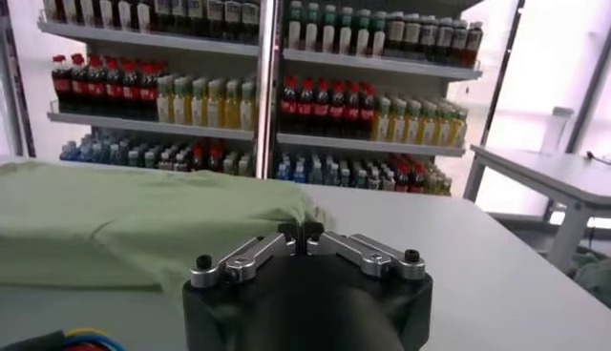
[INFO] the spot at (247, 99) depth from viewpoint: 1.39 m.
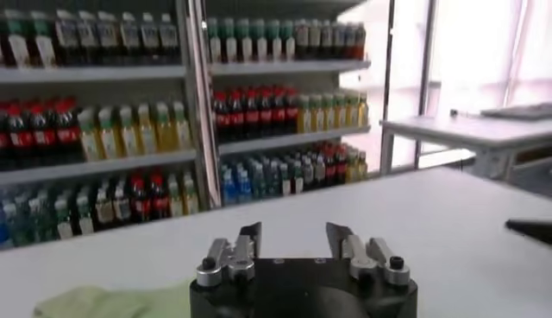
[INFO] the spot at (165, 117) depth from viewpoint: 1.23 m.
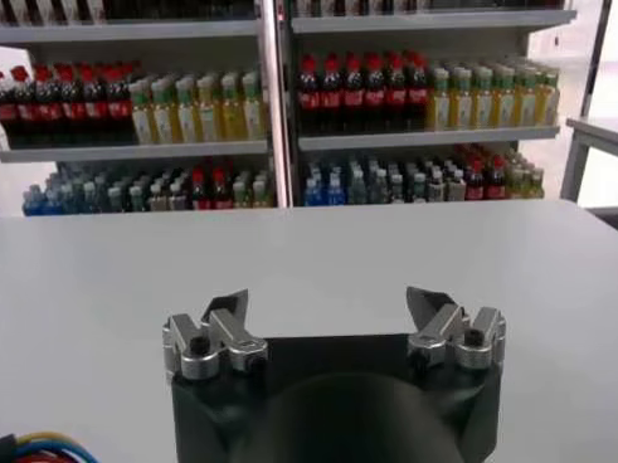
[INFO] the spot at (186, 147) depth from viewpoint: 1.39 m.
